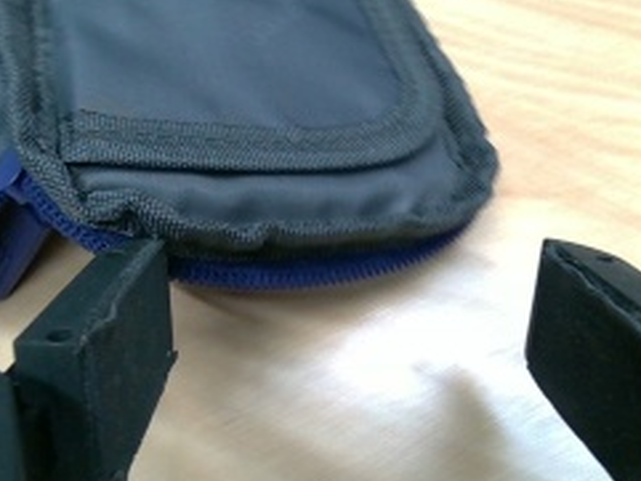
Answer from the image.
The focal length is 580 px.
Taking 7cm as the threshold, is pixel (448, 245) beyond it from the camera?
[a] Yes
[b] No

[a]

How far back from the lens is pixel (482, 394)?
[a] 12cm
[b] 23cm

[a]

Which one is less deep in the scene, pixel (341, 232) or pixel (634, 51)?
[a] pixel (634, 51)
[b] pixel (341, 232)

[b]

